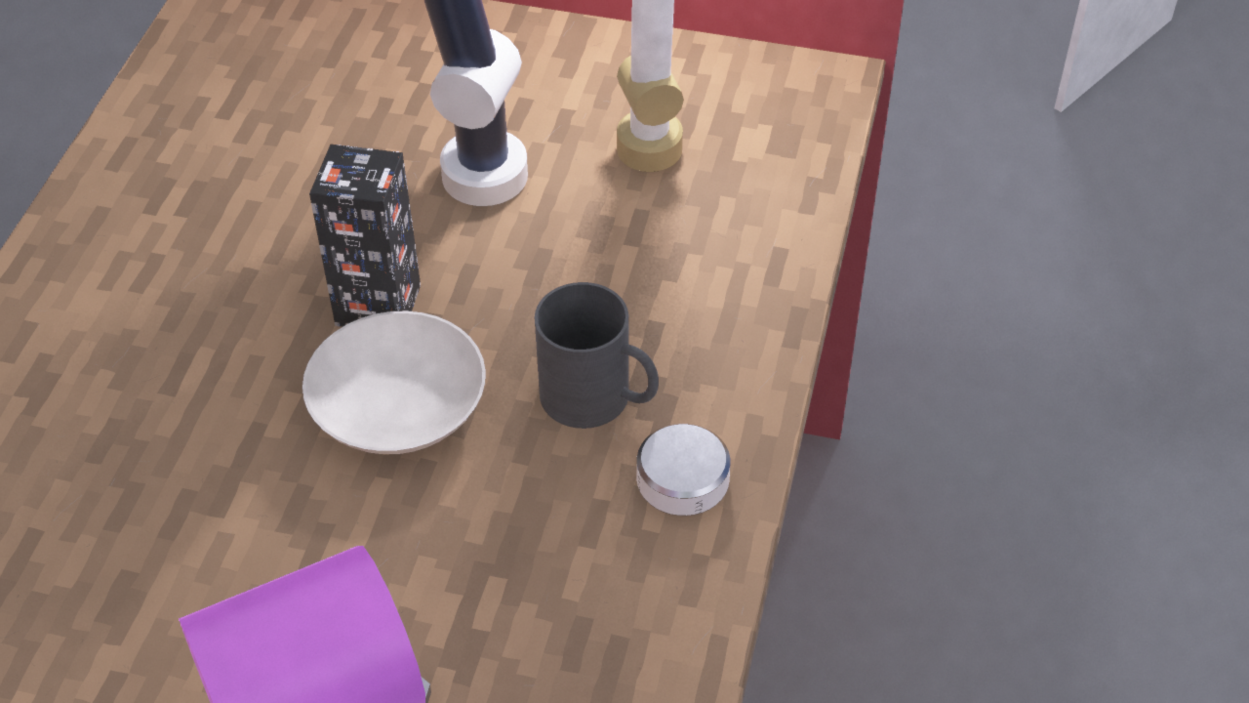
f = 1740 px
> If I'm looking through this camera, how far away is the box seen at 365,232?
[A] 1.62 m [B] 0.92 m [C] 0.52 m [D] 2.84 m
A
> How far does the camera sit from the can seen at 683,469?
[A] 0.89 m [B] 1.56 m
B
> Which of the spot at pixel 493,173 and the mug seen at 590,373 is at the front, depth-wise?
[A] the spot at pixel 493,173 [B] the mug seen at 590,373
B
